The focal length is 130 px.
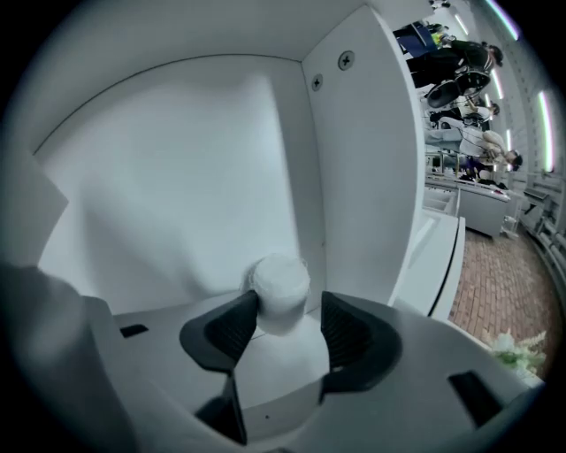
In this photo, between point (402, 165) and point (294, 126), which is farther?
point (294, 126)

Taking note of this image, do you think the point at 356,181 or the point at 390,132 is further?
the point at 356,181

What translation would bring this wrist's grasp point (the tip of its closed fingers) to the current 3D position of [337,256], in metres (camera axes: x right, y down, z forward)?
(0.058, -0.024, 0.017)

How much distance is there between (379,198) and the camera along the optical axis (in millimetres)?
72

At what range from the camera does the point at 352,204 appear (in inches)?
3.69

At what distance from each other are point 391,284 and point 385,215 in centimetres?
5.3

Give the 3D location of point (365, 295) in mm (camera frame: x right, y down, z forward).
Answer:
(73, 63, 103)

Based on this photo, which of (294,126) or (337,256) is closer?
(294,126)

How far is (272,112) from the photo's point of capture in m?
0.079

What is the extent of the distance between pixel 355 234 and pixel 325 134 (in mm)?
83

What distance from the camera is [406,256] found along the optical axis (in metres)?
0.067

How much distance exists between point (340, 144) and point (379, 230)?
67mm

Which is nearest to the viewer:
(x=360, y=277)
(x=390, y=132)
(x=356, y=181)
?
(x=390, y=132)

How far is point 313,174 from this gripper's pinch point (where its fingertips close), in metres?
0.101

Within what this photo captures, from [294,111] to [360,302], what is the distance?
0.138 m

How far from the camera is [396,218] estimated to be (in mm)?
66

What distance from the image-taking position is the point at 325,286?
0.153 meters

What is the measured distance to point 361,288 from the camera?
0.348ft

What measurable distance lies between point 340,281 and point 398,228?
0.277 ft

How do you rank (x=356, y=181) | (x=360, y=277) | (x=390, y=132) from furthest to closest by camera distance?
(x=360, y=277)
(x=356, y=181)
(x=390, y=132)

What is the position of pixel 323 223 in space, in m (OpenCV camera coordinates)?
(0.036, -0.003, 0.125)

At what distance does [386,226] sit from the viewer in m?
0.073

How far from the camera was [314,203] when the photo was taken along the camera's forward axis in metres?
0.114

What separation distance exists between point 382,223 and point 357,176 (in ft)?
0.117

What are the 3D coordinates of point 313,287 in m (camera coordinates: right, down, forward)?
(0.033, 0.071, 0.145)
